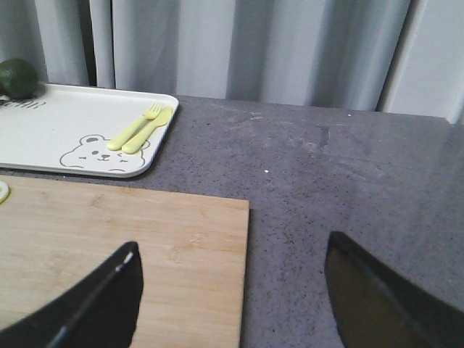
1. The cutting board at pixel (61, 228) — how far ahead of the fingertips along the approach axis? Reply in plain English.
About 22.3 cm along the axis.
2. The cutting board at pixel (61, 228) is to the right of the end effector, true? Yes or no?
No.
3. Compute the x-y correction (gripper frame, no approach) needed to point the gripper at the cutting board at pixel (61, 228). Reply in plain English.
Move 17.6 cm left and 11.8 cm down.
